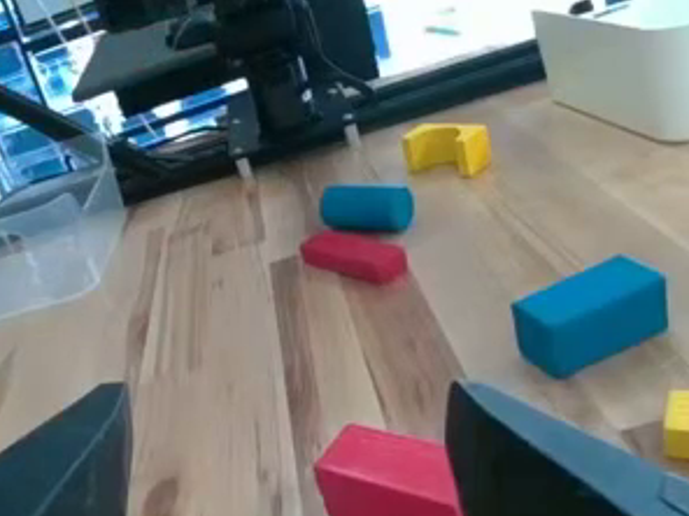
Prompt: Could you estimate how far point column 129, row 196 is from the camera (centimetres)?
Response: Roughly 73.0 cm from the viewpoint.

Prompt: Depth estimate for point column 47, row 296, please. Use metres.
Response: 0.559 m or so.

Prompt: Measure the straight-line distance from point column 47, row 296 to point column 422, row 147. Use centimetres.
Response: My estimate is 31.7 cm.

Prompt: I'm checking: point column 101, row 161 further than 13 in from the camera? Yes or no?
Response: yes

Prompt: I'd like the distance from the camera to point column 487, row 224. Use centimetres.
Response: 51.4 cm from the camera.

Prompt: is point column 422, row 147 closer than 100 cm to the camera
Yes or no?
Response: yes

